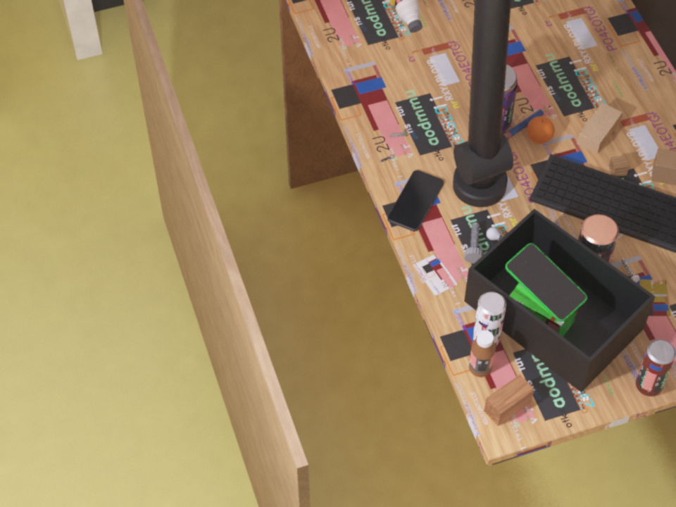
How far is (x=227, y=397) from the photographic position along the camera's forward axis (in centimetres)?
341.4

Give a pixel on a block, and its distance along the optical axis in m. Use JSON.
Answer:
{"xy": [508, 400], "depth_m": 2.634}

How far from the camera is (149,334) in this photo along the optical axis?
3.664 metres

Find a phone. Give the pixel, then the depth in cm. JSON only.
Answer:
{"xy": [415, 201], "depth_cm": 294.9}

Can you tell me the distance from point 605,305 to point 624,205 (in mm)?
247

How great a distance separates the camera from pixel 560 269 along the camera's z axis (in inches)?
112.47

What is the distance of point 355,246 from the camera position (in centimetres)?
381.9

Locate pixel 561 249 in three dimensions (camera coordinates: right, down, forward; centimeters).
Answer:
(44.9, -0.8, 280.8)

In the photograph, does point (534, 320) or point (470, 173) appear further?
point (470, 173)

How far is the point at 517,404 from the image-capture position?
264.5 cm

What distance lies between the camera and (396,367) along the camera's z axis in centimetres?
360.7

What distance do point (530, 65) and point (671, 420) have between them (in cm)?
99.9

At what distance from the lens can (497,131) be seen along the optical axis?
280.1 cm

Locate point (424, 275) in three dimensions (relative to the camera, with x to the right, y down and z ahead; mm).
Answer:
(177, 45, 2852)

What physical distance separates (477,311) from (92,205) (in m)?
1.567

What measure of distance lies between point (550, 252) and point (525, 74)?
506mm

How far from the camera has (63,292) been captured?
3.737 metres

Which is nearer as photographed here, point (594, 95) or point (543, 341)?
point (543, 341)

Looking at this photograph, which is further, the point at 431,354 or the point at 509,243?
the point at 431,354
